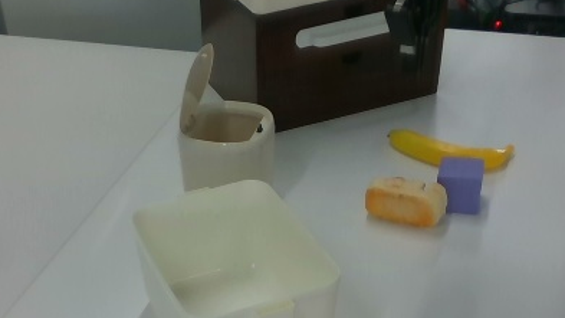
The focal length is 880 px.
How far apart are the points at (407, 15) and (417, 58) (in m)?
0.080
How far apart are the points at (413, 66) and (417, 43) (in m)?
0.030
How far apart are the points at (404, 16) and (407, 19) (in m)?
0.008
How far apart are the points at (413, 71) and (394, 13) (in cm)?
9.9
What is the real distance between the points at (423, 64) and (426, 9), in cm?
7.9
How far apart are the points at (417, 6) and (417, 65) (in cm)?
7.6
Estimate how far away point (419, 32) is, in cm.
101.9
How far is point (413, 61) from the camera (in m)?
1.044
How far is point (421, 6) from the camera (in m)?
1.002
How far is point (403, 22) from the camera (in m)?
0.984
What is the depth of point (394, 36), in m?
1.015
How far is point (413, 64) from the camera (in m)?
1.046
